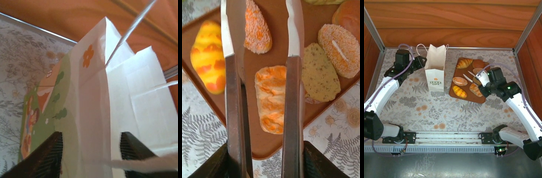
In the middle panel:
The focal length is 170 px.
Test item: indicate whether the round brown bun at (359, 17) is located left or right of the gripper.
Right

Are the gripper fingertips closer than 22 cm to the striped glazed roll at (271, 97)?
Yes

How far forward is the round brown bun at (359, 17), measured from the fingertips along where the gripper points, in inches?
Approximately 10.8 in

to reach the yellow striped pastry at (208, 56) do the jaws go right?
No

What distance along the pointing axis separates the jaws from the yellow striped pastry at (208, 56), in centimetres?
Approximately 18.1 cm

